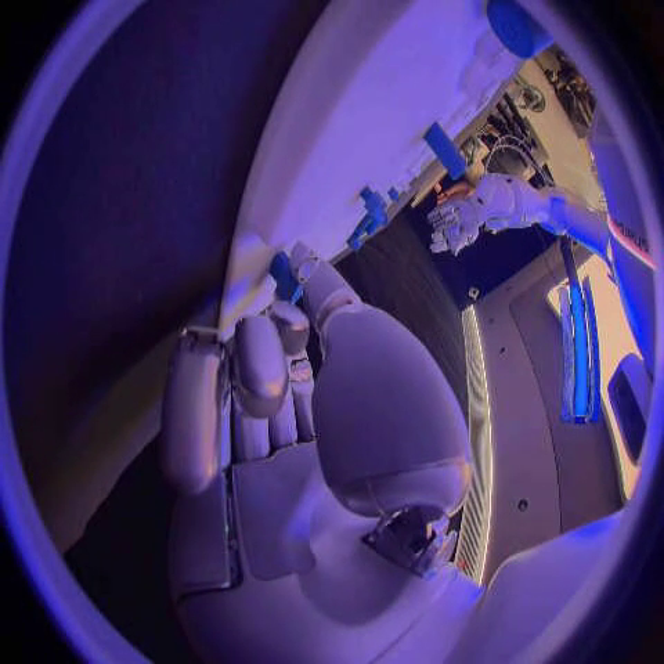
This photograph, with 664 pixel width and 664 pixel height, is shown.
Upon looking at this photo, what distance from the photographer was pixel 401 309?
132.8 centimetres

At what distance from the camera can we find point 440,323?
5.810ft

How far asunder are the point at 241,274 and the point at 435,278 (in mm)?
2638

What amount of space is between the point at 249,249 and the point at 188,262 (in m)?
0.03

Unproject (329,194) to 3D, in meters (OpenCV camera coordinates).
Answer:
(0.002, -0.053, 0.081)

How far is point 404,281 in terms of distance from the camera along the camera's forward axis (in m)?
1.54

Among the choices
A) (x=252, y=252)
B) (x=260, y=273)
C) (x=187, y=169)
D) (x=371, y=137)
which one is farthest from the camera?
(x=260, y=273)

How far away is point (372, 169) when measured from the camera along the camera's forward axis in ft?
0.31

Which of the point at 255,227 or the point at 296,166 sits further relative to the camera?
the point at 255,227

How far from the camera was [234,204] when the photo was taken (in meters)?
0.07

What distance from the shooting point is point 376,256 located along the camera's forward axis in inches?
54.70

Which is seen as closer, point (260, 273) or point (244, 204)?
point (244, 204)

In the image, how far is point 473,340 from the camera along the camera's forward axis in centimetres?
207.7

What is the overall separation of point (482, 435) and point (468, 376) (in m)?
0.65

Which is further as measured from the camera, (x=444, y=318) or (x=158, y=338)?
(x=444, y=318)

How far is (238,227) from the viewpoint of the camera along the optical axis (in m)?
0.07

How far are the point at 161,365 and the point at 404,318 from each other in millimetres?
1397

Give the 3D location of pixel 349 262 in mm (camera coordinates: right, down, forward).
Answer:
(143, -349, 1129)

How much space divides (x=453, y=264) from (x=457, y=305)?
525 mm

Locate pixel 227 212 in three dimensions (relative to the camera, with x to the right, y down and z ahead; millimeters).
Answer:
(-41, -40, 65)

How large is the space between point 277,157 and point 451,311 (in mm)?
2761

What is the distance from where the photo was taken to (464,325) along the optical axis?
7.912 ft

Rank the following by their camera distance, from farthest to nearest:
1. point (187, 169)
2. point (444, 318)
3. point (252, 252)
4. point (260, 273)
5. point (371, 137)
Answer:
point (444, 318) → point (260, 273) → point (252, 252) → point (371, 137) → point (187, 169)
